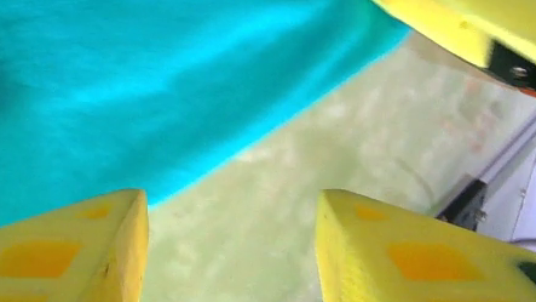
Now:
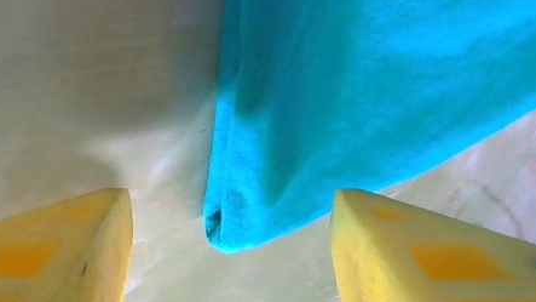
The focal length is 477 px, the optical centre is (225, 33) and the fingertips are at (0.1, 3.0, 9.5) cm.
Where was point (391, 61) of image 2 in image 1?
[88, 113]
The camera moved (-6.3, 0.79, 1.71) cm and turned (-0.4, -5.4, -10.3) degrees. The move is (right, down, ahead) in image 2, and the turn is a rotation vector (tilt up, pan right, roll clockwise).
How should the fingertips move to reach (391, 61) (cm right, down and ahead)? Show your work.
In image 1: (88, 113)
Lens distortion: small
Without the rotation = (88, 113) rotated by (0.4, 5.4, 10.3) degrees = (124, 87)
Shift in x = 124 − 391 = -267 px
Pixels from centre = 124 − 225 = -101 px
Depth = (focal length × move right − pixels from centre × move ahead) ÷ shift = (477 × (-6.3) − (-101) × 1.71) ÷ (-267) = (-3005.1 − (-172.71)) ÷ (-267) = -2832.39 ÷ (-267) = 10.6 cm
Right of the camera = (x − centre x) × depth ÷ focal length = (391 − 225) × 10.6 ÷ 477 = 3.7 cm
Down from the camera = (y − centre y) × depth ÷ focal length = (61 − 33) × 10.6 ÷ 477 = 0.6 cm
Offset = (right, down, depth) − fingertips = (3.7, 0.6, 10.6) − (0.1, 3.0, 9.5) = (3.6, -2.4, 1.1) cm
Between the fingers? no
